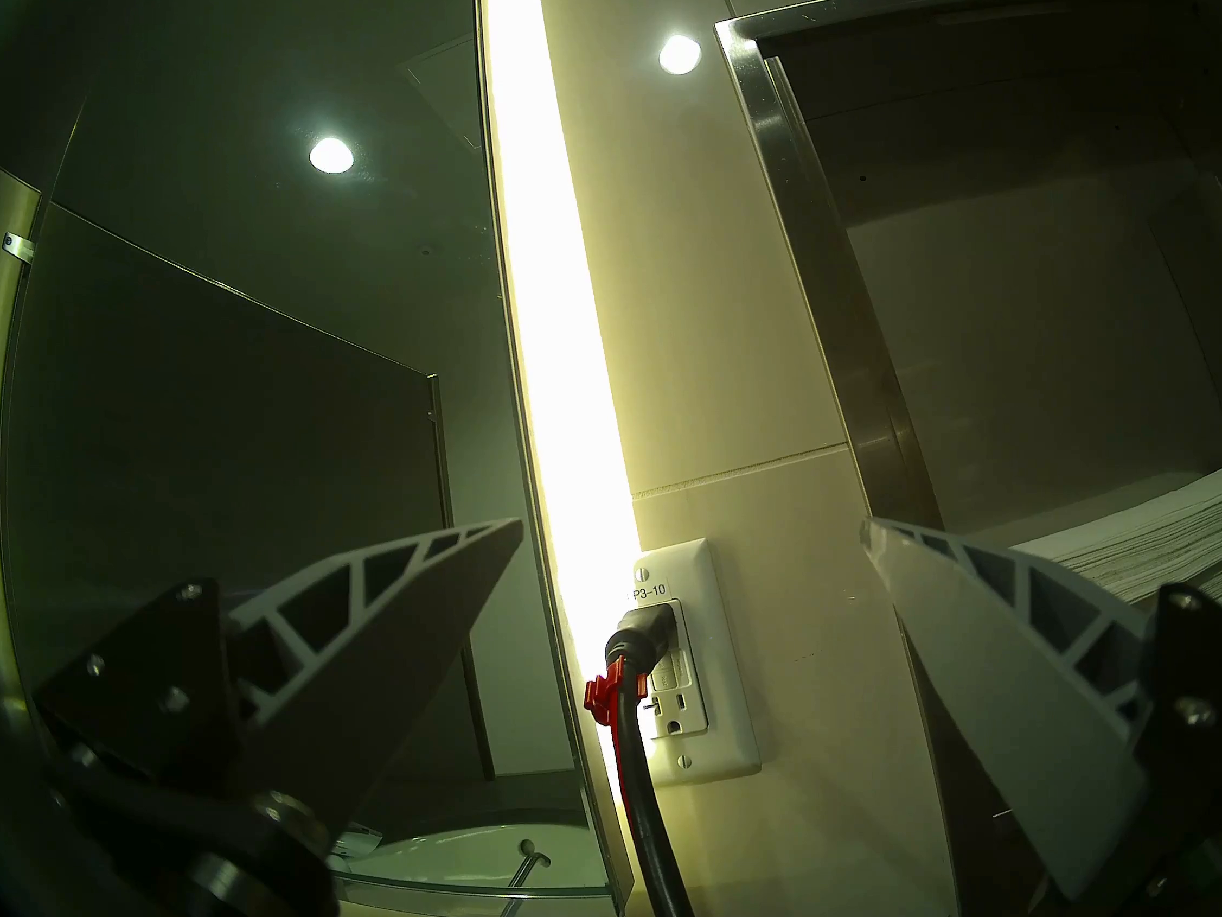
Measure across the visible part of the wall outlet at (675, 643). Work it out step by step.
True span ≈ 12.1 cm
Endpoints: (654, 550), (708, 779)
Apparent span = √((708 - 654)² + (779 - 550)²) = 235 px
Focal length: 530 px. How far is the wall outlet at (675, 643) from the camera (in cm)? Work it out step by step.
Depth = focal length · true span / apparent span = 530 · 12.1 / 235 = 27.3 cm
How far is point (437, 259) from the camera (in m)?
1.517
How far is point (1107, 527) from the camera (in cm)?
26.1
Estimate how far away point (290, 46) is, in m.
1.249
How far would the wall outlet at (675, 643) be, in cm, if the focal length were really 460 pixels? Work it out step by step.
Depth = focal length · true span / apparent span = 460 · 12.1 / 235 = 23.7 cm
